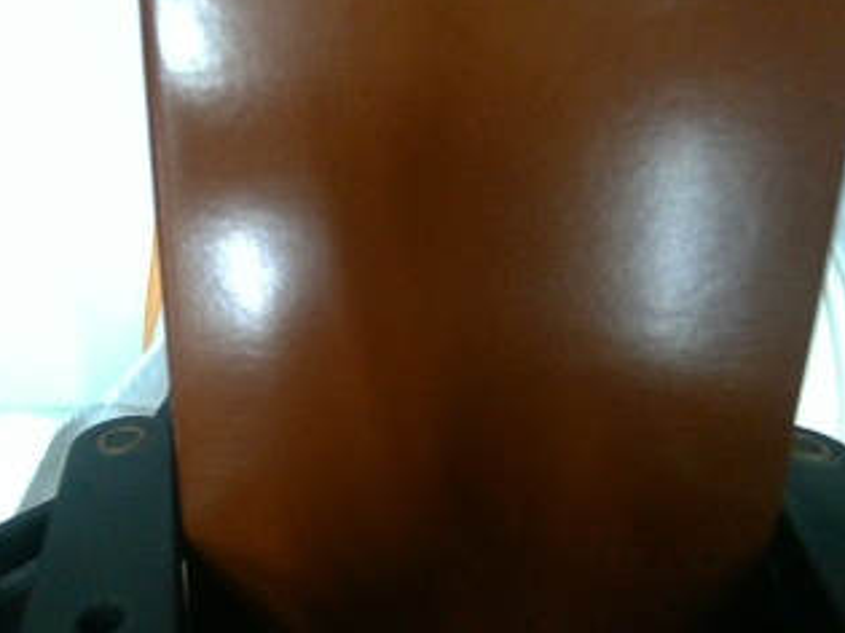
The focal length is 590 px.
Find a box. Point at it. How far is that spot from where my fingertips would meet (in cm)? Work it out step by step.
Where the fingertips would meet: pixel (410, 344), depth ≈ 11.2 cm
Box: pixel (494, 299), depth ≈ 5.6 cm
Ahead = object depth - fingertip depth = 5.6 - 11.2 = -5.6 cm
Right of the fingertips ≈ 0.4 cm
Down from the fingertips ≈ -0.8 cm
Distance = sqrt(ahead^2 + right^2 + down^2) = sqrt((-5.6)^2 + 0.4^2 + (-0.8)^2) = 5.7 cm
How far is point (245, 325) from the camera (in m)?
0.058
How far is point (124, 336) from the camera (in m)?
0.242
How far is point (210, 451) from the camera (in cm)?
6.2
